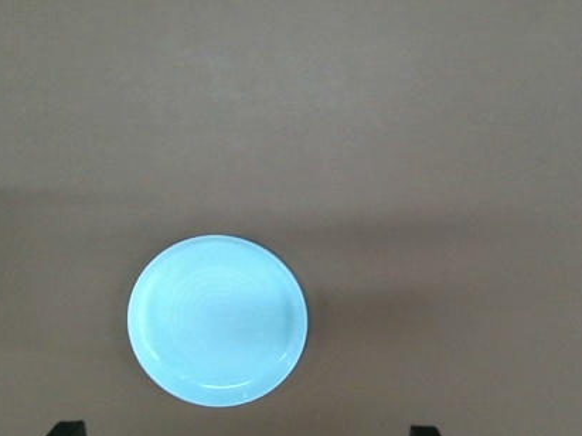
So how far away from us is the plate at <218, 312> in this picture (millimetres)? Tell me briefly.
The estimated depth of the plate at <218, 312> from the camera is 583 mm.

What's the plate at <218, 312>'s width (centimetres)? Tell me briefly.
The plate at <218, 312> is approximately 18.7 cm in width.

